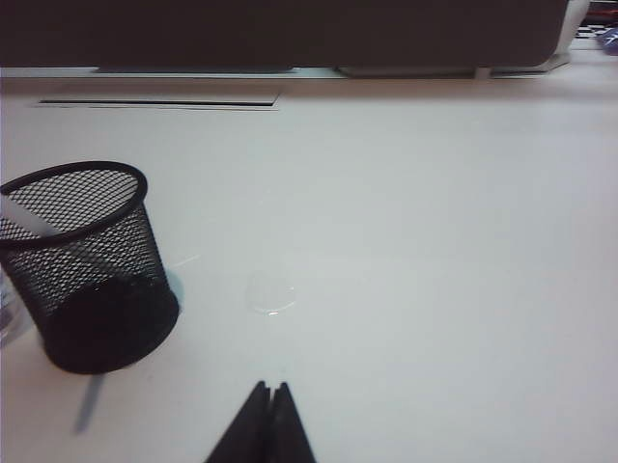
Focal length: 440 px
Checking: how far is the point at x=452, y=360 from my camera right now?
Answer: 262mm.
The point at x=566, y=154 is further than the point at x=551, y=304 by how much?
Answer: 189mm.
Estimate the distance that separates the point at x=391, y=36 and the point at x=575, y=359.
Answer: 589mm.
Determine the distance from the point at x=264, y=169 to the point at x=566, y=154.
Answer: 333mm.
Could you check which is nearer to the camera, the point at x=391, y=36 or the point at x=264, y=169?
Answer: The point at x=264, y=169.
